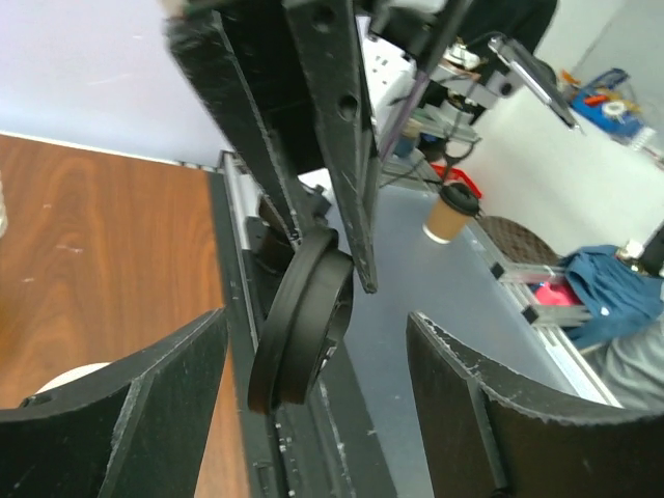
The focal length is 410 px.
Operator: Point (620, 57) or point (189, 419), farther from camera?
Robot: point (620, 57)
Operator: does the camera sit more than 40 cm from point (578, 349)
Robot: yes
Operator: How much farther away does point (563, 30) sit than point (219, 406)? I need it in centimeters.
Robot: 195.8 cm
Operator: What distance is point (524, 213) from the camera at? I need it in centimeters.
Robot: 250.7 cm
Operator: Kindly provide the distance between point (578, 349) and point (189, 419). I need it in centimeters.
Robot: 88.4 cm
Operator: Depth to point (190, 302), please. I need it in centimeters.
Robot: 49.2 cm
